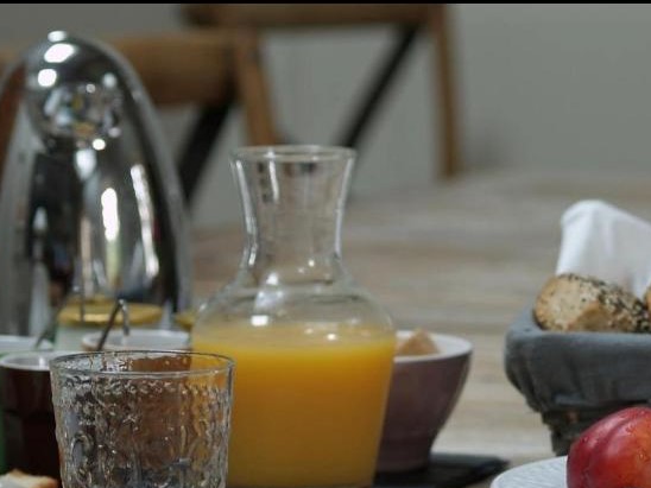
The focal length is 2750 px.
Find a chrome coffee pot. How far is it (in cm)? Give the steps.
Position in the image: (67, 196)
Edge pixels: (36, 334), (95, 42)
Span in pixels = √((95 − 36)² + (334 − 42)²) = 298 px
Actual span ≈ 19.5 cm
Distance = focal length × actual span ÷ span in pixels = 2750 × 19.5 ÷ 298 = 179.9 cm
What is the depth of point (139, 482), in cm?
128.6
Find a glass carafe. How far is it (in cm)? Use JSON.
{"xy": [298, 338], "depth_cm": 153.3}
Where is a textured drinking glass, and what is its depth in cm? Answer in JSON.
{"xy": [143, 480], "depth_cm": 128.5}
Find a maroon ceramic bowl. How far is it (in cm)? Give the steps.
Position in the image: (421, 401)
Edge pixels: (390, 471), (450, 336)
Span in pixels = √((450 − 390)² + (471 − 336)²) = 148 px
Actual span ≈ 8.8 cm
Distance = focal length × actual span ÷ span in pixels = 2750 × 8.8 ÷ 148 = 163.5 cm
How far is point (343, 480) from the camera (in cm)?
154.4
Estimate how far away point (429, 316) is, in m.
2.306
